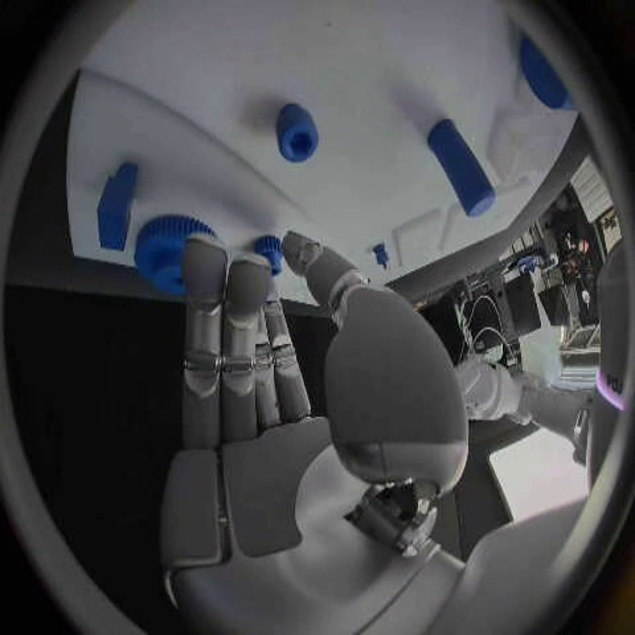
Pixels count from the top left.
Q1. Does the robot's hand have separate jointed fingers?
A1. Yes, it has several jointed fingers and a thumb.

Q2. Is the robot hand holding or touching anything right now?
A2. Its fingertips are close to the blue gears, but it isn't clear whether they are touching or gripping one.

Q3. Is the blue toothed wheel @ [166, 253] nearer than 6in to the camera or not?
A3. Yes.

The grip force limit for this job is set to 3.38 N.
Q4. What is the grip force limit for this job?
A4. The grip force limit is 3.38 N.

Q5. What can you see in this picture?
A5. Robot hand, blue gears, blue cylindrical parts, other blue pieces, pale work surface, cluttered background

Q6. What is the Euclidean distance between the blue toothed wheel @ [166, 253] and point [220, 176] in inches? A rough figure will do. Just the number.
A6. 2

Q7. How far back from the lens is point [351, 255] in inches? A rough figure will do. Just the number.
A7. 7

Q8. what is distance of the short cylinder @ [296, 132] to the camera
Answer in inches. A rough figure will do. Just the number.
A8. 2

